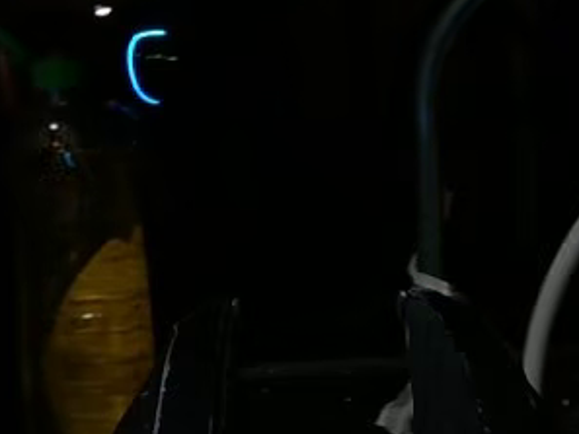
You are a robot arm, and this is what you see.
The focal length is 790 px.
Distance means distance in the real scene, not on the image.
- the spot at column 71, row 205 / the spot at column 75, row 152 distance: 29 mm
- distance camera to the spot at column 38, row 178: 430 mm
- range to the spot at column 71, row 205: 429 mm
- viewer distance to the spot at column 82, row 392: 453 mm
- the spot at column 108, row 349 z-depth: 447 mm
